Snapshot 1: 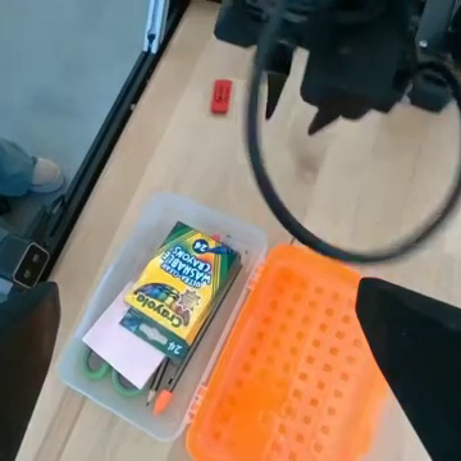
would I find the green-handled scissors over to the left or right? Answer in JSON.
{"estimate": "left"}
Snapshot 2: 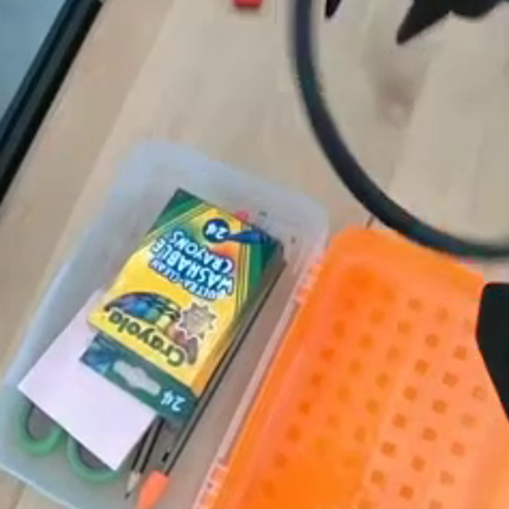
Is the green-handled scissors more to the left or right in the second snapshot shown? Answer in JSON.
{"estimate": "left"}
